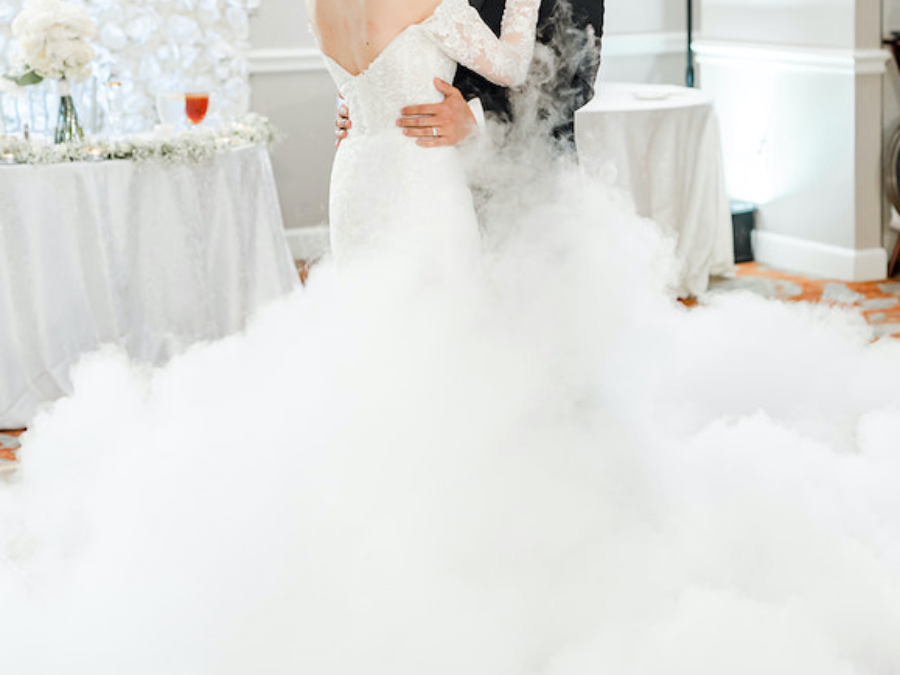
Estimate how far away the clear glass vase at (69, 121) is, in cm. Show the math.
Opposite edges: (64, 93), (69, 142)
Actual size ≈ 15.7 cm
Size in the image = √((69 - 64)² + (142 - 93)²) = 49 px
Focal length ≈ 1280 px
Distance from the camera = focal length × actual size / size in the image = 1280 × 15.7 / 49 = 410.1 cm
